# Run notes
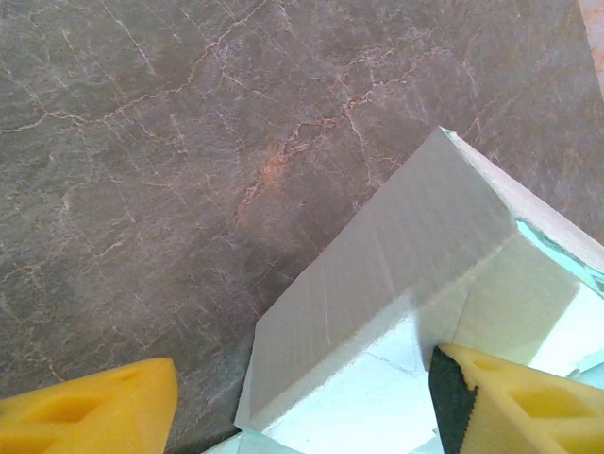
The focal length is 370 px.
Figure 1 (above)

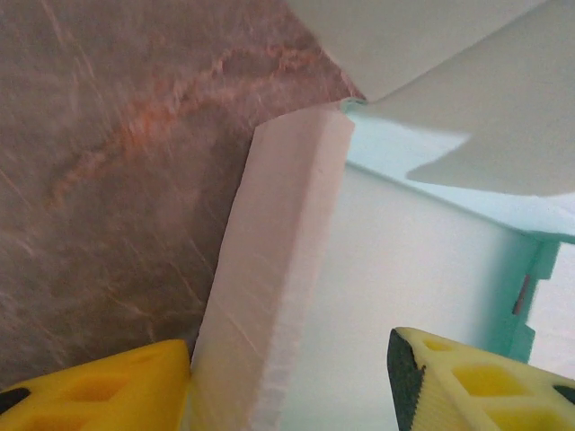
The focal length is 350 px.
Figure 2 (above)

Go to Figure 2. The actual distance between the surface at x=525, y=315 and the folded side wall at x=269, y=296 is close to 12.2 centimeters.
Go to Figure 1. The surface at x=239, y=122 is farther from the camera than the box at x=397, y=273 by 6.5 centimeters.
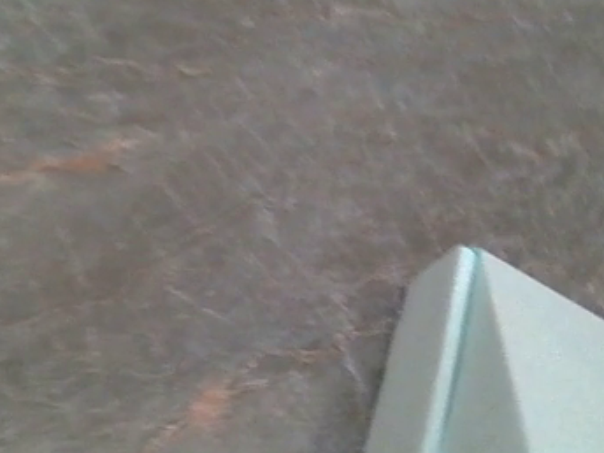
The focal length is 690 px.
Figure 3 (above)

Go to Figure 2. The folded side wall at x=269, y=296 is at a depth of 6.6 centimeters.
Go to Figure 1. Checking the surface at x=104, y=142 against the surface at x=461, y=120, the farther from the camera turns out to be the surface at x=461, y=120.
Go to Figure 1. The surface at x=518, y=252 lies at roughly 7.4 centimeters from the camera.
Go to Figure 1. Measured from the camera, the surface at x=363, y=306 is 9.8 centimeters away.
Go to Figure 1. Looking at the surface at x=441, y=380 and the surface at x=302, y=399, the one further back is the surface at x=302, y=399.
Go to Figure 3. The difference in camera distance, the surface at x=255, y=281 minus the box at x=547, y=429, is 5.7 centimeters.
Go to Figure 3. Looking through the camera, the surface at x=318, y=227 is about 28.7 centimeters away.
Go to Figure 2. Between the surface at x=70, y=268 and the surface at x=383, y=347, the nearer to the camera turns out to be the surface at x=70, y=268.
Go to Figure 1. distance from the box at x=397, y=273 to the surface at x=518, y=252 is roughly 2.8 centimeters
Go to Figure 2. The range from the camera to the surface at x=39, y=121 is 7.8 centimeters.
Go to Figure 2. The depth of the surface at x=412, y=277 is 12.5 centimeters.
